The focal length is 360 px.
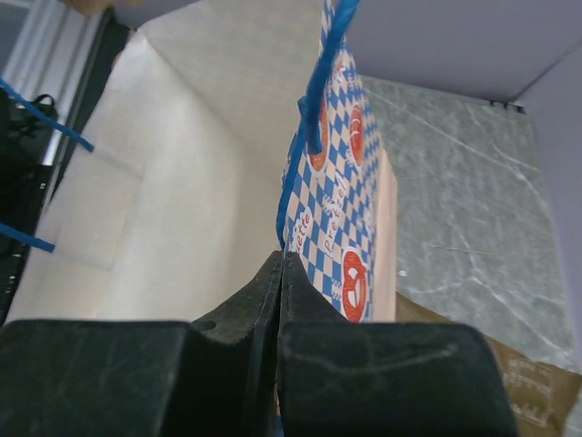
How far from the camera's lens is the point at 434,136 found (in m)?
0.594

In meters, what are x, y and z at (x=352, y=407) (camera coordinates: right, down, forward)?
(0.004, 0.016, 0.029)

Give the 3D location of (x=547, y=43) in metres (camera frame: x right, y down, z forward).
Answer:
(0.394, -0.273, 0.558)

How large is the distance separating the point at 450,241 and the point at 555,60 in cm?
36.5

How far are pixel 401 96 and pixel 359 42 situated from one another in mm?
114

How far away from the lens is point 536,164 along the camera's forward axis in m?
0.623

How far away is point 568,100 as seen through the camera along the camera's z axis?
579 millimetres

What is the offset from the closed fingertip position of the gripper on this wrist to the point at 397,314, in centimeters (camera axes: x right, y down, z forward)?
(13.1, 10.5, 30.0)

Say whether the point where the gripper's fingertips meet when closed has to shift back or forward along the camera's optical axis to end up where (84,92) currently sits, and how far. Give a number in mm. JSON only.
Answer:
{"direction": "forward", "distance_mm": 344}

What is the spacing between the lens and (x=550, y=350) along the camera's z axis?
1.668 ft

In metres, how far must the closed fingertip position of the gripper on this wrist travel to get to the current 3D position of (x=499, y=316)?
0.482

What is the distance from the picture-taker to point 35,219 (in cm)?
42.1

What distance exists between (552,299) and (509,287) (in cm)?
7.4

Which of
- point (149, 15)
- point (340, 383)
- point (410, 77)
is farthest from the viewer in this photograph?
point (410, 77)

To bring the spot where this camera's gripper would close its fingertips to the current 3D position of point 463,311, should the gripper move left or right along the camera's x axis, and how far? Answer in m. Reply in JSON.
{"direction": "right", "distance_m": 0.238}

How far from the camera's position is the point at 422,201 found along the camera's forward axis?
1.791ft

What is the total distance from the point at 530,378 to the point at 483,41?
49.5 cm

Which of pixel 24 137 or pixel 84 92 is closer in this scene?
pixel 24 137

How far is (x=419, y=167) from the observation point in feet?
1.858

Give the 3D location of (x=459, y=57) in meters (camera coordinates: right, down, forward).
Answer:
(0.270, -0.265, 0.591)

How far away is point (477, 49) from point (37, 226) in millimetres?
682

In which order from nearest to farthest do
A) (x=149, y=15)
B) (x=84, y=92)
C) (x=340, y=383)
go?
1. (x=340, y=383)
2. (x=84, y=92)
3. (x=149, y=15)

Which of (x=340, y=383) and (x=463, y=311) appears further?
(x=463, y=311)

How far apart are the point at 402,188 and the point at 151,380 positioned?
0.547 meters

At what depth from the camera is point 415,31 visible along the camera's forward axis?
0.547 metres

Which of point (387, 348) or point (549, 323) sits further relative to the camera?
point (549, 323)

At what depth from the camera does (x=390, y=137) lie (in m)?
0.574
